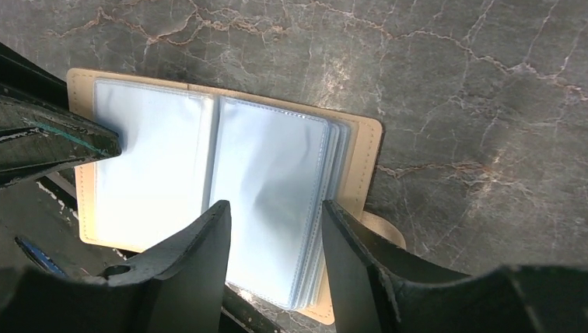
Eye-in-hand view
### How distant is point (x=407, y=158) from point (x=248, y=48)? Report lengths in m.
Around 0.093 metres, point to point.

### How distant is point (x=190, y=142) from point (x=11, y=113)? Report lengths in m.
Around 0.075 metres, point to point.

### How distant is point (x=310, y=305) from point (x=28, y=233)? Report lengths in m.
Around 0.260 metres, point to point.

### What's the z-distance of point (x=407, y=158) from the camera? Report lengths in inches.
5.7 inches from the camera.

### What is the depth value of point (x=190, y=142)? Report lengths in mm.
I'd estimate 171 millimetres.

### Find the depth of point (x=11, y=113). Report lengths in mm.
Roughly 134 millimetres from the viewpoint.

